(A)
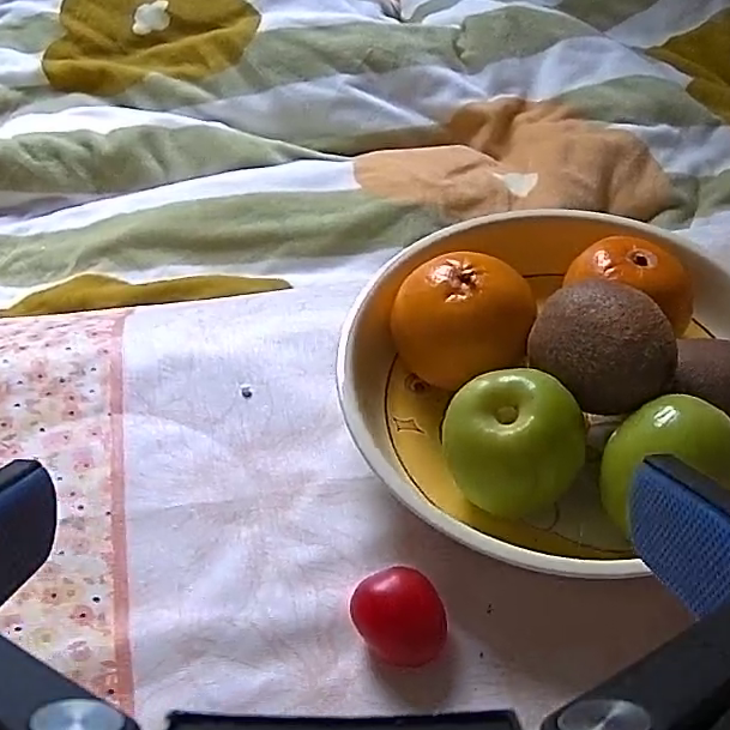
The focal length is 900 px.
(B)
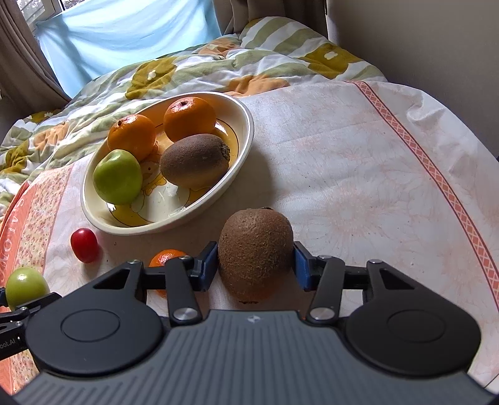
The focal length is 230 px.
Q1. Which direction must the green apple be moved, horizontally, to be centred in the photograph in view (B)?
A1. right

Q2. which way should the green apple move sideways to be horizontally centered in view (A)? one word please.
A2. left

